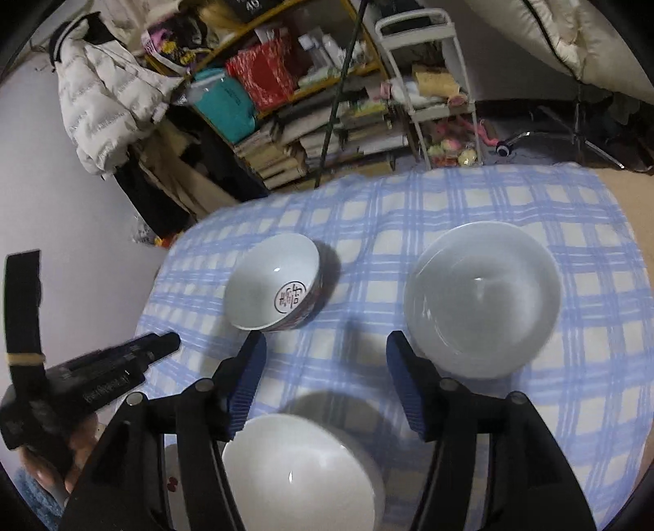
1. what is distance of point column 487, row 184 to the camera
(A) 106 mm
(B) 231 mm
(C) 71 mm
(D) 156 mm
B
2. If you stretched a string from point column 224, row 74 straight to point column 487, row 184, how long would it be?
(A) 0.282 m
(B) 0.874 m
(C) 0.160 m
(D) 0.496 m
B
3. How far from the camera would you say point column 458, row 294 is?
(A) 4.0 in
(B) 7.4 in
B
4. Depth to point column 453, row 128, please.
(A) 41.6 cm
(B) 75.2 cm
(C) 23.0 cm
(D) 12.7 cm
B
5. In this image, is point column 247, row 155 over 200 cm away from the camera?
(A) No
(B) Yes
A
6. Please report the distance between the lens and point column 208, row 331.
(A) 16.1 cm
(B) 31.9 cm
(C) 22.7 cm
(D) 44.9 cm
B
